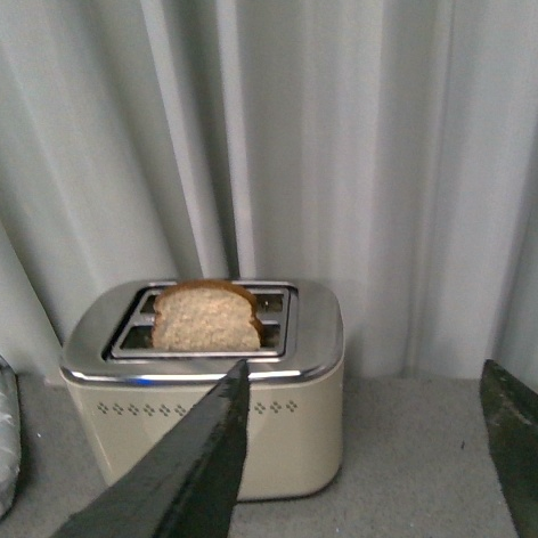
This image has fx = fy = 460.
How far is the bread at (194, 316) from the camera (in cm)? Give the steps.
Real size ≈ 9.1 cm
Edges: (155, 316), (255, 316)
Size in the image = 255 - 155 = 100 px
Depth = focal length * real size / size in the image = 460 * 9.1 / 100 = 41.9 cm
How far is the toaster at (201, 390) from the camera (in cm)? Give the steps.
Real size ≈ 23.1 cm
Edges: (68, 390), (341, 390)
Size in the image = 341 - 68 = 273 px
Depth = focal length * real size / size in the image = 460 * 23.1 / 273 = 38.9 cm
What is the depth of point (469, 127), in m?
0.476
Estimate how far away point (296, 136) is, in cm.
50.6
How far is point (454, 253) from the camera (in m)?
0.549
